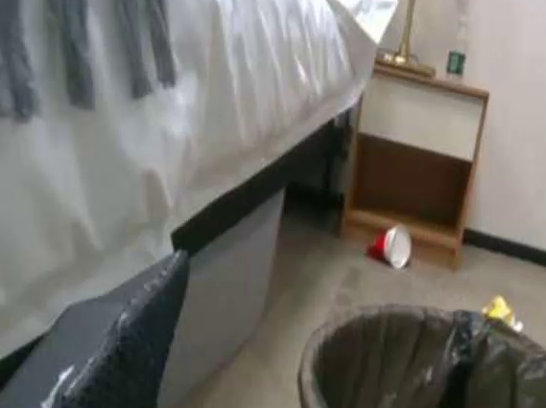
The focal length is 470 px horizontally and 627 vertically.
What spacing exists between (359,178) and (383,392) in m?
1.128

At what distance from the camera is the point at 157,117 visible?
0.410m

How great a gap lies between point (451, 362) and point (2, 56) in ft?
1.218

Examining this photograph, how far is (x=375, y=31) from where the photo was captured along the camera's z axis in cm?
111.0

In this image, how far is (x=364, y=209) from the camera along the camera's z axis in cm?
151.4

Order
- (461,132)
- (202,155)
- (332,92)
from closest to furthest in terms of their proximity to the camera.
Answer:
(202,155), (332,92), (461,132)

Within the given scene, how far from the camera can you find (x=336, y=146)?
1467 millimetres

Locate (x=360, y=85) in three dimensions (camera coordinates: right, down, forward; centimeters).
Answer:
(22.5, -22.5, 119.9)

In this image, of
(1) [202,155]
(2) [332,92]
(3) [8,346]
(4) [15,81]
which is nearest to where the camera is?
(4) [15,81]

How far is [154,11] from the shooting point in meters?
0.394

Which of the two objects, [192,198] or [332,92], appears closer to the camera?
[192,198]

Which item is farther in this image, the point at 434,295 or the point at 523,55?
the point at 523,55

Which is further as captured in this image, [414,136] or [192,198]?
[414,136]

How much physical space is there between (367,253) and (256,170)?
0.695 meters

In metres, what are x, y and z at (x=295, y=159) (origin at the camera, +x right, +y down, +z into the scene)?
(0.051, -0.071, 1.033)

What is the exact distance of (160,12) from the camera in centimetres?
40.1

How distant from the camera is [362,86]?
1197mm

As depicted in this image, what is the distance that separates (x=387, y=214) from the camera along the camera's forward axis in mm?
1501

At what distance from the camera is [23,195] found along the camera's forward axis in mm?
294

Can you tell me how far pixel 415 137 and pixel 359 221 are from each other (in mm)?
262

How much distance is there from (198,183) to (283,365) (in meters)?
0.381

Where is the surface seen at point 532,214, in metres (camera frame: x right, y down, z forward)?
(0.896, 0.023, 1.526)

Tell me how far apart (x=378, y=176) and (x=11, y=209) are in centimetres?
130.2
